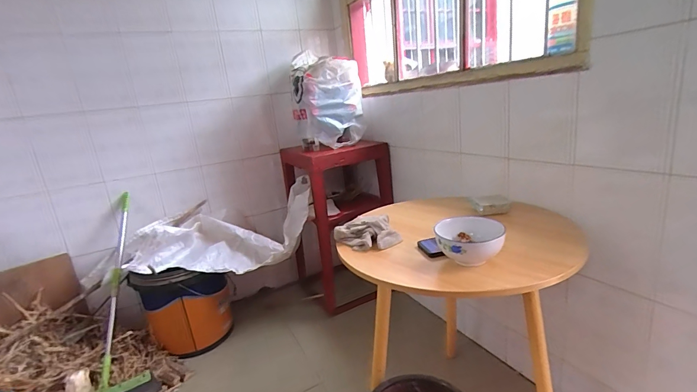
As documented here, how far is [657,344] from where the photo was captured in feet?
2.768

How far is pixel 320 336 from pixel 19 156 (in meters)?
1.451

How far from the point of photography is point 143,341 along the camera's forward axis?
1.564 m

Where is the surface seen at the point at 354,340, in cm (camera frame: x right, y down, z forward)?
(2.6, 60.5, 147.3)

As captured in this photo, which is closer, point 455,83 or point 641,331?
point 641,331

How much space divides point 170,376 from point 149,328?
27.2 cm

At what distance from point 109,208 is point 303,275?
1061mm

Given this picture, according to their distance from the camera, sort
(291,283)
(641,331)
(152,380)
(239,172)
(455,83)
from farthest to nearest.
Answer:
(291,283)
(239,172)
(152,380)
(455,83)
(641,331)

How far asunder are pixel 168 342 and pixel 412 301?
3.781 ft

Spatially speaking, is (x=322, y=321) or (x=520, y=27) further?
(x=322, y=321)

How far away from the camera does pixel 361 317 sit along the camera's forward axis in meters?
1.635

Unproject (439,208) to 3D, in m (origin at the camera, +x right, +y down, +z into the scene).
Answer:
(0.293, 0.041, 1.130)

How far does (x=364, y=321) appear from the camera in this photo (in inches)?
62.11

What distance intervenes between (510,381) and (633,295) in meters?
0.573

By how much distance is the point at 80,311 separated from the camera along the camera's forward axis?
1.659m

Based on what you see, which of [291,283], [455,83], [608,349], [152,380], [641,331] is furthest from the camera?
[291,283]

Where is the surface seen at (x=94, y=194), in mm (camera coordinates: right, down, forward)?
(-1146, -7, 1590)

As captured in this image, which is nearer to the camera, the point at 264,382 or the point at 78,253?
the point at 264,382

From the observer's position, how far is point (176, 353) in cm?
157.8

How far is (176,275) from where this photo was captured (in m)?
1.430

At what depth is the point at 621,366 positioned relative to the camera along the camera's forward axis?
3.073ft

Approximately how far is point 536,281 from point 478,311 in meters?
0.820

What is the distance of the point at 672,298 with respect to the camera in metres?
0.782
